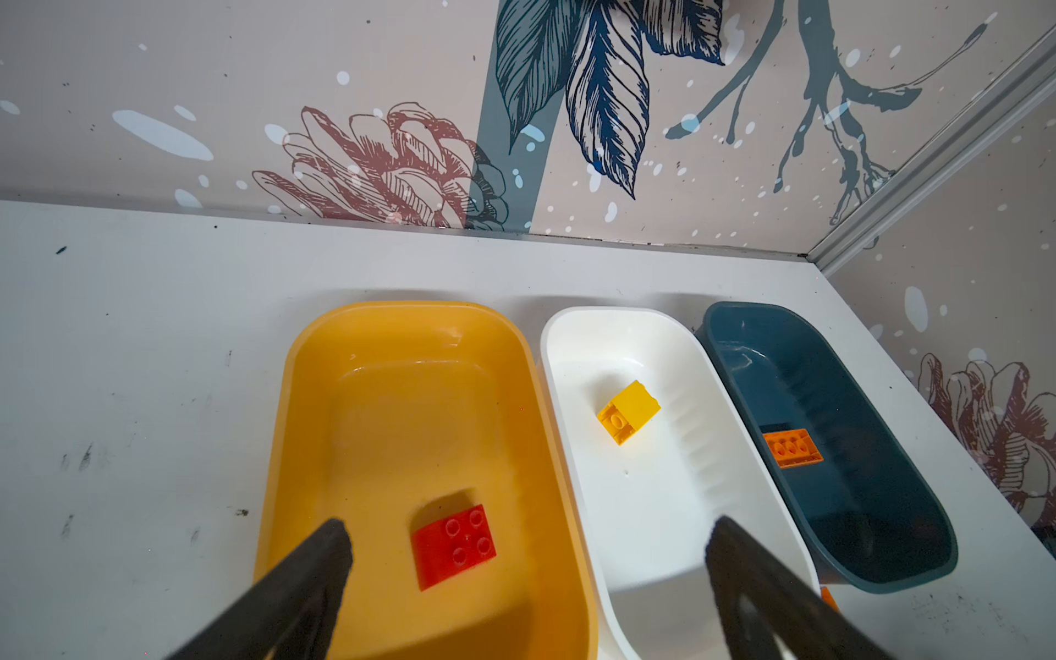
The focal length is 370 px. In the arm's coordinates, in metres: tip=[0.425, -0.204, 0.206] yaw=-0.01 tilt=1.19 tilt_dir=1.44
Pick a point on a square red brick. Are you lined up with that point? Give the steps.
Square red brick: pixel (454, 546)
Spot straight below the gripper: (440, 605)
Offset right in the image ≈ 0.003 m
Offset up in the image ≈ 0.028 m
Image right, in the arm's axes = (cos(yaw), sin(yaw)) = (cos(-0.01), sin(-0.01)) = (1.000, -0.010)
Image up, in the arm's axes = (-sin(yaw), cos(yaw)) = (0.010, 1.000)
Move = offset right · image right + offset up · image up = 0.003 · (1.000, -0.010) + 0.028 · (0.010, 1.000) = (0.003, 0.028) m
Target = tip + move = (0.425, -0.204) + (0.003, 0.028) = (0.428, -0.176) m
Length of the move = √(0.003² + 0.028²) = 0.028 m
Lined up (within 0.02 m)? 0.028 ≥ 0.02, so no
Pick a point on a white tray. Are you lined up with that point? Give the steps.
White tray: pixel (658, 515)
Spot straight below the gripper: (440, 605)
Offset right in the image ≈ 0.168 m
Offset up in the image ≈ 0.061 m
Image right, in the arm's axes = (cos(yaw), sin(yaw)) = (cos(-0.01), sin(-0.01)) = (1.000, -0.010)
Image up, in the arm's axes = (-sin(yaw), cos(yaw)) = (0.010, 1.000)
Move = offset right · image right + offset up · image up = 0.168 · (1.000, -0.010) + 0.061 · (0.010, 1.000) = (0.169, 0.059) m
Target = tip + move = (0.425, -0.204) + (0.169, 0.059) = (0.594, -0.145) m
Length of the move = √(0.169² + 0.059²) = 0.179 m
Lined up (within 0.02 m)? 0.179 ≥ 0.02, so no
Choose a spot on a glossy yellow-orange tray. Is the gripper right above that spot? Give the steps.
Glossy yellow-orange tray: pixel (319, 400)
Spot straight below the gripper: (440, 605)
Offset right in the image ≈ -0.104 m
Offset up in the image ≈ 0.110 m
Image right, in the arm's axes = (cos(yaw), sin(yaw)) = (cos(-0.01), sin(-0.01)) = (1.000, -0.010)
Image up, in the arm's axes = (-sin(yaw), cos(yaw)) = (0.010, 1.000)
Move = offset right · image right + offset up · image up = -0.104 · (1.000, -0.010) + 0.110 · (0.010, 1.000) = (-0.103, 0.111) m
Target = tip + move = (0.425, -0.204) + (-0.103, 0.111) = (0.322, -0.093) m
Length of the move = √((-0.103)² + 0.111²) = 0.151 m
Lined up (within 0.02 m)? 0.151 ≥ 0.02, so no
